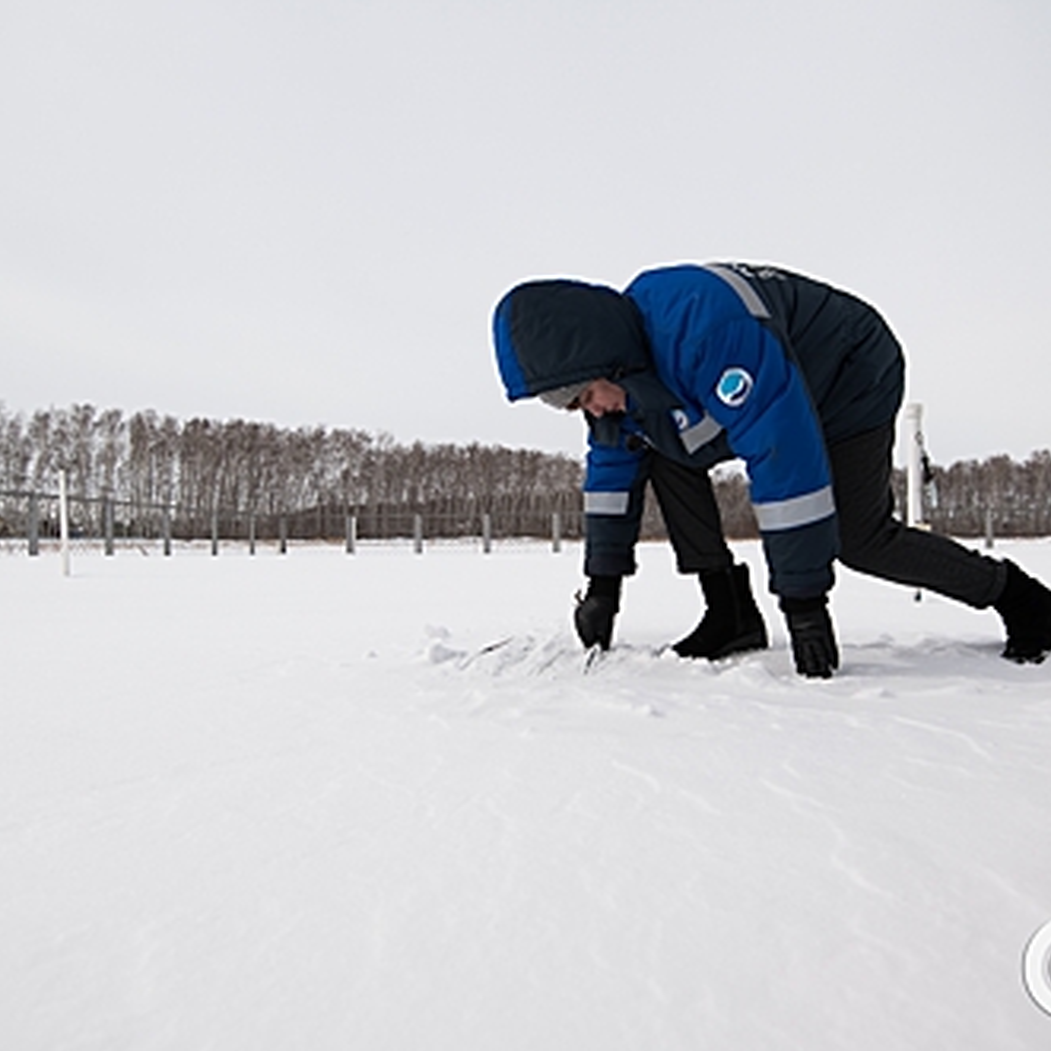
the dark hood or the black winter boot at pixel column 725, row 617 in front: The dark hood.
the surface at column 611, row 535 or the surface at column 801, row 595 in front: The surface at column 801, row 595.
the black trousers z-depth: 7ft.
the surface at column 604, row 468 distance from lens: 8ft.
